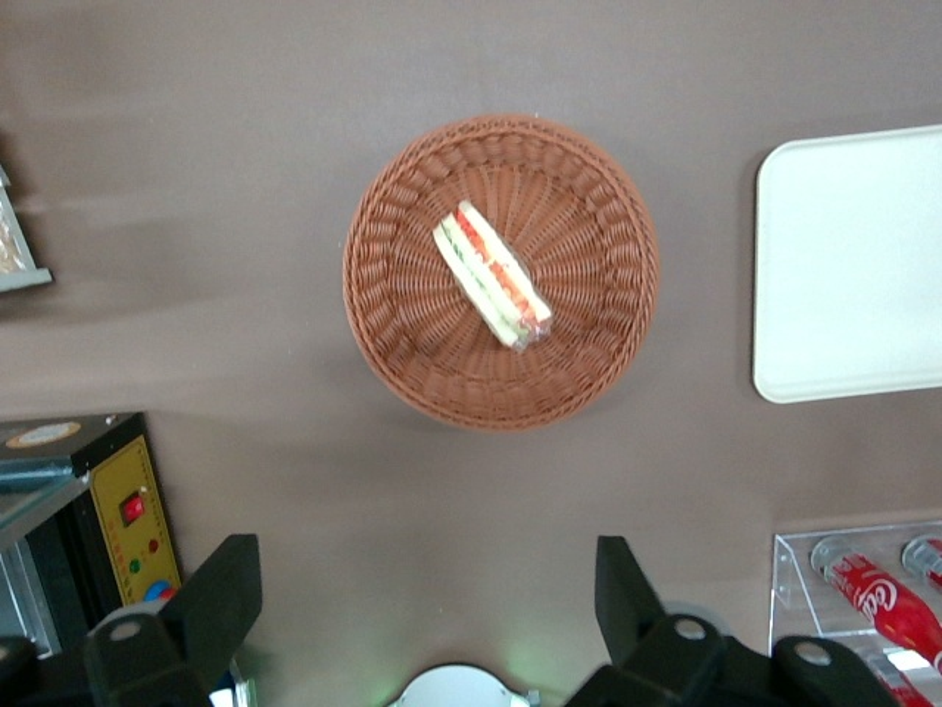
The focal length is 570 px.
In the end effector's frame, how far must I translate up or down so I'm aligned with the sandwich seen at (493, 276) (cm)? 6.9 cm up
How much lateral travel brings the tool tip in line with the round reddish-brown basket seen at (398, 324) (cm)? 6.3 cm to the left
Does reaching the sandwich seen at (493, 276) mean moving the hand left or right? right
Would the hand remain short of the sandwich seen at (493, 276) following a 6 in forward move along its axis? yes
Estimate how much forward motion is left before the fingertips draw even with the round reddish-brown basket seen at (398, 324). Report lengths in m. 0.427 m
